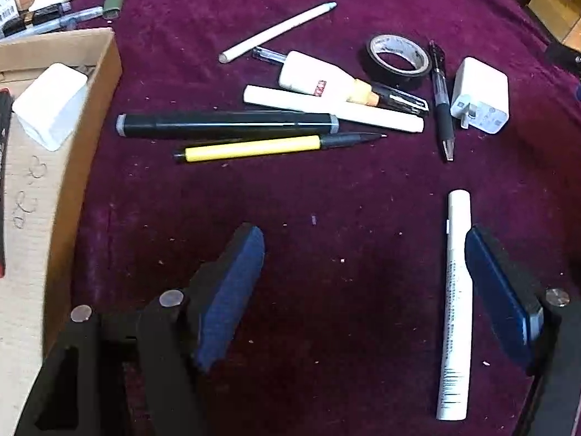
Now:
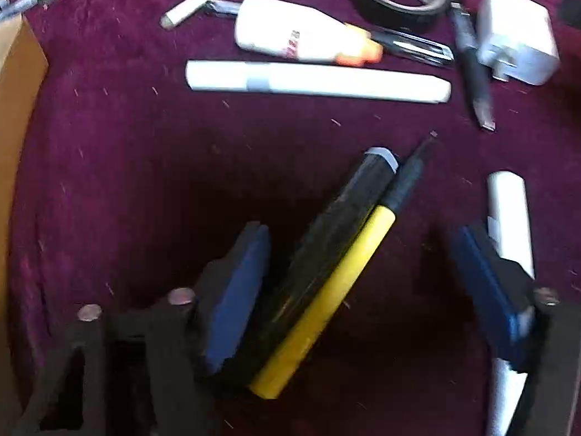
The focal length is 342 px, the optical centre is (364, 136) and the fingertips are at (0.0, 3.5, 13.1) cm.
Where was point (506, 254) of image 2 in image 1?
[456, 246]
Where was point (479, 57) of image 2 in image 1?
[450, 110]
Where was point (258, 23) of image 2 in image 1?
[296, 71]
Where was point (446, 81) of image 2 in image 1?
[424, 123]
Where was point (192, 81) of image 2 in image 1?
[247, 99]
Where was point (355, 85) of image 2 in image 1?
[359, 116]
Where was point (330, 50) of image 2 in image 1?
[344, 95]
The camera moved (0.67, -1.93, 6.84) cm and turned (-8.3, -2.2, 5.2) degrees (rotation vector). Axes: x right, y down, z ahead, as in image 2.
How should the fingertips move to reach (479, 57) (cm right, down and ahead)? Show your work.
In image 1: (450, 110)
Lens distortion: too large to triangulate
Depth by eye ≈ 18.5 cm
Right of the camera ≈ 6.6 cm
Down from the camera ≈ -4.6 cm
From the fingertips = (right, down, depth) − fingertips = (6.6, -4.6, 18.5) − (0.0, 3.5, 13.1) = (6.6, -8.1, 5.4) cm
Between the fingers? no
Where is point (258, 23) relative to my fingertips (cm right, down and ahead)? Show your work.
In image 1: (296, 71)
Lens distortion: too large to triangulate
Depth by eye ≈ 14.5 cm
Right of the camera ≈ -4.9 cm
Down from the camera ≈ -5.2 cm
From the fingertips = (right, down, depth) − fingertips = (-4.9, -5.2, 14.5) − (0.0, 3.5, 13.1) = (-4.9, -8.7, 1.4) cm
Between the fingers? no
